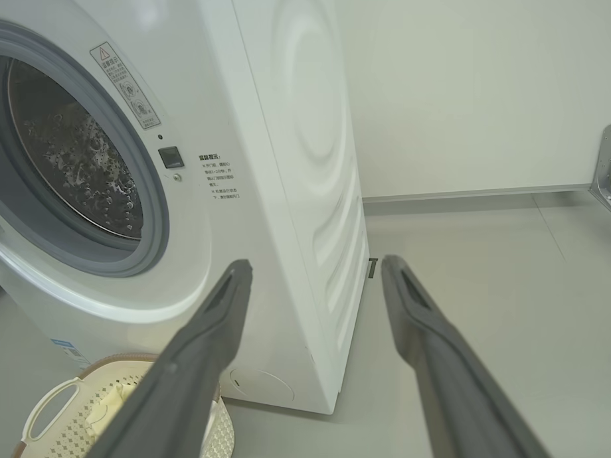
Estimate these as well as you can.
Query: Which of these is closer to the viewer: point column 546, row 44 or point column 335, row 312? Answer in a sentence.
Result: Point column 335, row 312 is closer to the camera.
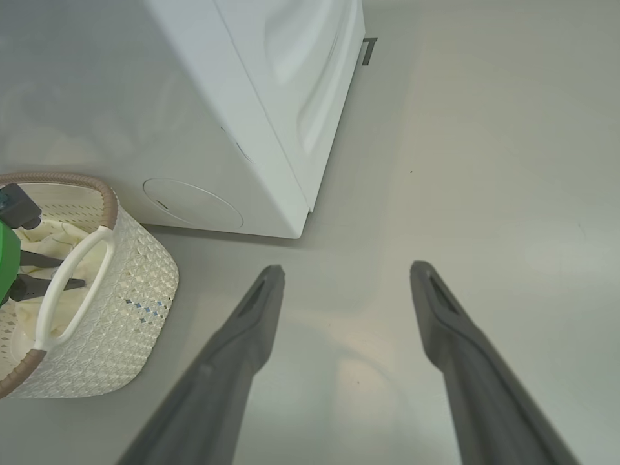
Query: Which of these is closer to the viewer: point column 232, row 151 or point column 573, row 153? Answer in a sentence.
Result: Point column 232, row 151 is closer to the camera.
